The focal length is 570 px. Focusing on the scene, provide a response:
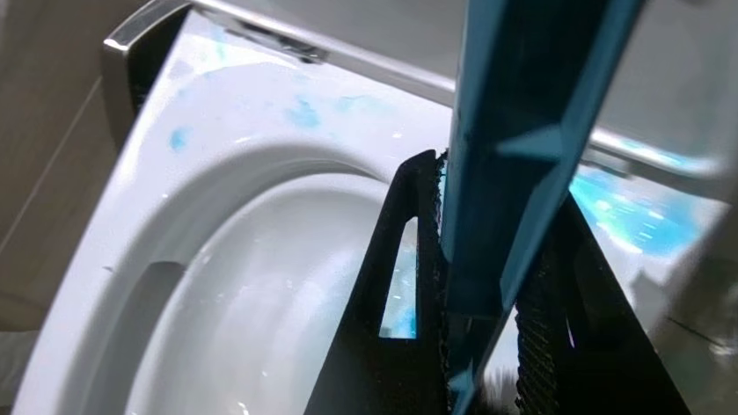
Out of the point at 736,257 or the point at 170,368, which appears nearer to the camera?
the point at 170,368

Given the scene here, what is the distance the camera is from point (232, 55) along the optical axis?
0.43m

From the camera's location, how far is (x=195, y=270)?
475mm

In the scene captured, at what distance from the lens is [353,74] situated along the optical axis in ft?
1.26

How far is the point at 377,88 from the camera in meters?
0.37

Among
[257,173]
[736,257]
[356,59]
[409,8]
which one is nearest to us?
[409,8]

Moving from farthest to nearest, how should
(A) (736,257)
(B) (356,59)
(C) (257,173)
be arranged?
(A) (736,257) > (C) (257,173) > (B) (356,59)

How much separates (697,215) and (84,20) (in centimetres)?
67.5

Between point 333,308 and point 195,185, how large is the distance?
0.14m

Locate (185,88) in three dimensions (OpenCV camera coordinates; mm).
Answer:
(-137, -90, 446)

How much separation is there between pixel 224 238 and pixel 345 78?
17.1cm

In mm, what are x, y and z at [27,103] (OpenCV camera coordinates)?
(-380, -117, 679)

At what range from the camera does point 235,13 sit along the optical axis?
396 millimetres

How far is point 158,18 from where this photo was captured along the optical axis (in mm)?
680

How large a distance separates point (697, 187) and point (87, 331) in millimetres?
404

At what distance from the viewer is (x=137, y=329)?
18.10 inches

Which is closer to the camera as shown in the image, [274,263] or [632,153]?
[632,153]

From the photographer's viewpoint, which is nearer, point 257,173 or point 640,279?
point 640,279

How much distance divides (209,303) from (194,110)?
0.16m

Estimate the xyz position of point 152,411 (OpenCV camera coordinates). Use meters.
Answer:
(-0.170, 0.162, 0.472)

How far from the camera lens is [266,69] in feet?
1.37

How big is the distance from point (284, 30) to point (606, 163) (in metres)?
0.22

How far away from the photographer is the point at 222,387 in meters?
0.48
